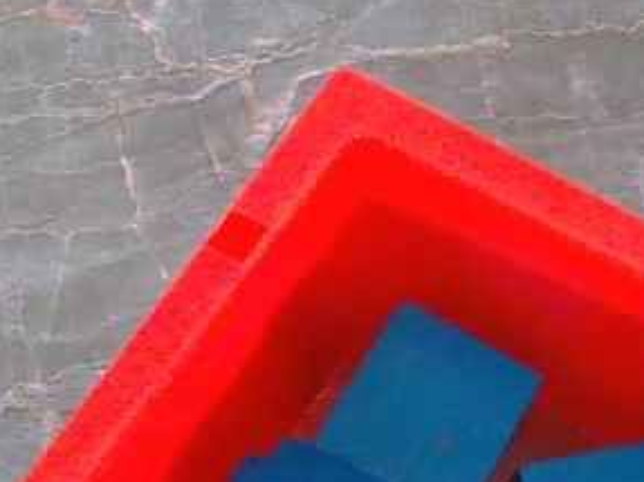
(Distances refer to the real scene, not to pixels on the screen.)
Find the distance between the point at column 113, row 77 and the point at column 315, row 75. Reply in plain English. Going straight from the point at column 113, row 77 to the point at column 315, row 75 covers 2.2 inches.
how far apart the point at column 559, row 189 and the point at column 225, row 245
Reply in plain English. The segment joining the point at column 559, row 189 and the point at column 225, row 245 has a length of 2.0 inches.
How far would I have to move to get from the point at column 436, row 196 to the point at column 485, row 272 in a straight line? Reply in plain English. Going straight from the point at column 436, row 196 to the point at column 485, row 272 covers 0.7 inches.
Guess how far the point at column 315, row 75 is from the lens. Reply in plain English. Seen from the camera, the point at column 315, row 75 lies at a depth of 9.5 inches.
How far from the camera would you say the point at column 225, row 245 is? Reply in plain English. Seen from the camera, the point at column 225, row 245 lies at a depth of 5.3 inches.
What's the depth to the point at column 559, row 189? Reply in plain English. The distance from the camera to the point at column 559, row 189 is 5.3 inches.
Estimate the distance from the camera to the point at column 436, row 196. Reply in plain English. The camera is separated from the point at column 436, row 196 by 5.5 inches.
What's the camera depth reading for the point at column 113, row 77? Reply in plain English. The point at column 113, row 77 has a depth from the camera of 9.8 inches.
